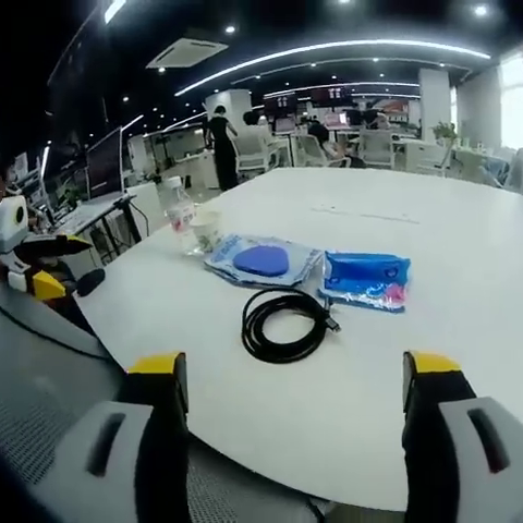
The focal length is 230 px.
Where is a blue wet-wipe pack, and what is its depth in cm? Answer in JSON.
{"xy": [359, 278], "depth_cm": 33.4}
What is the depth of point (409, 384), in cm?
8.6
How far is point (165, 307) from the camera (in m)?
0.342
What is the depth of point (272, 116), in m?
3.296
